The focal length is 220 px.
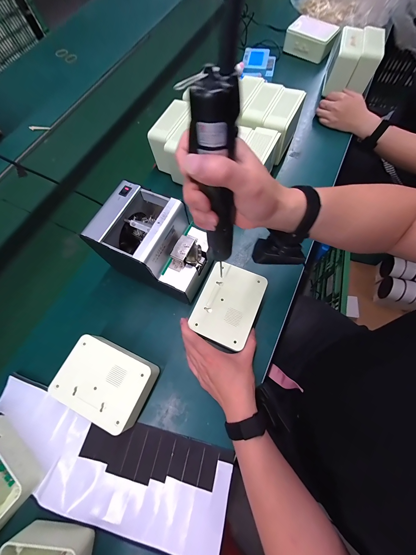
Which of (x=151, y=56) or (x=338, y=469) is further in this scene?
(x=151, y=56)

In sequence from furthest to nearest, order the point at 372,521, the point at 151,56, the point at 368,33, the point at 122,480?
the point at 151,56
the point at 368,33
the point at 122,480
the point at 372,521

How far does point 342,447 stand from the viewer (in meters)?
0.335

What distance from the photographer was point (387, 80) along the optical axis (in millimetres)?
1128

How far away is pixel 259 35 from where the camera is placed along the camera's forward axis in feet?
2.543

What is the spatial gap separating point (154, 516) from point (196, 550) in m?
0.071

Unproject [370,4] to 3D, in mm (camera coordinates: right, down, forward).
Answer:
(524, -881, 703)

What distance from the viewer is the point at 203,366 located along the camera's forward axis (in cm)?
35.0

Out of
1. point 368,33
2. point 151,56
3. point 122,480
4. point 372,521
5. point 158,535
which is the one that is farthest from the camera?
point 151,56

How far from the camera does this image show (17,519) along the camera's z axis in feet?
1.081

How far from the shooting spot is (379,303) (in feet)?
3.091

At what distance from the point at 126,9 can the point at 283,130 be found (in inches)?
47.24

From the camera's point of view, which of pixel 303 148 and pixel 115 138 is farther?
pixel 115 138

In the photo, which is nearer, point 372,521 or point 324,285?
point 372,521

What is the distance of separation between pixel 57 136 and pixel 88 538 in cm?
94.4

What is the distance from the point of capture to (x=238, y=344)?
14.01 inches

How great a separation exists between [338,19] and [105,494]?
4.578ft

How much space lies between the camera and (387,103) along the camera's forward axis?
1.139 m

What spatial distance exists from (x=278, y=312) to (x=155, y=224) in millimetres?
288

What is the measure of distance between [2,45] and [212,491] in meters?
2.248

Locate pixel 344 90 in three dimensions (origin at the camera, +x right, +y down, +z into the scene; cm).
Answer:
(35.3, -48.1, 56.2)

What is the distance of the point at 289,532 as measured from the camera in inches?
9.78

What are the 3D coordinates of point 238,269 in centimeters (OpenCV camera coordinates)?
(5.7, -1.6, 40.4)
